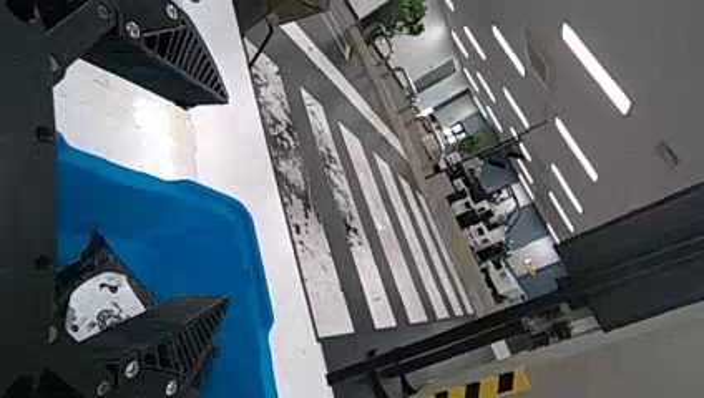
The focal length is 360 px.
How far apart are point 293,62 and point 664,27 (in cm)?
305.5

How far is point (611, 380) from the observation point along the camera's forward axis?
5.567 ft

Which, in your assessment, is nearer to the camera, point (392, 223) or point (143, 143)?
point (143, 143)

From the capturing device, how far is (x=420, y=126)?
7416mm

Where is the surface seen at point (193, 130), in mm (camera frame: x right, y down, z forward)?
(-208, -85, 455)

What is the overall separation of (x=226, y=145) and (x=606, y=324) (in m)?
1.413

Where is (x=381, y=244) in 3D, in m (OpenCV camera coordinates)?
(0.215, 0.436, 3.327)

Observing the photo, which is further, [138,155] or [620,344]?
[620,344]

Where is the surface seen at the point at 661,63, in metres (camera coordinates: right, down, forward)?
(2.490, -1.096, 2.932)

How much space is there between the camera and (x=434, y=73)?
705.6cm

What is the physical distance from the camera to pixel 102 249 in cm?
24.3

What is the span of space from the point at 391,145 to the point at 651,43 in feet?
12.254

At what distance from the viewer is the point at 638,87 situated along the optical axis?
338.7 centimetres

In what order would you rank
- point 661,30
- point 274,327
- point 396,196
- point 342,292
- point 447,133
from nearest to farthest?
point 274,327
point 342,292
point 661,30
point 396,196
point 447,133

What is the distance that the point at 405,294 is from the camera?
329.7 cm

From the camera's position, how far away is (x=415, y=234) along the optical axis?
4727 mm

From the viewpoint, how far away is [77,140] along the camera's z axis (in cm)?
31.1

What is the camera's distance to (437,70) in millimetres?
7022

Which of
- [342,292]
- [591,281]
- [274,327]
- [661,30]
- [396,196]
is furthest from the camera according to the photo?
[396,196]

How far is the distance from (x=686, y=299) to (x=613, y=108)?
143.07 inches

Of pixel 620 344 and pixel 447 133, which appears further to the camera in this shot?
pixel 447 133

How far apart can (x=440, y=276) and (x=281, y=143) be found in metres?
3.300

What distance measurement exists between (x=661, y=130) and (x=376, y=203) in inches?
109.73
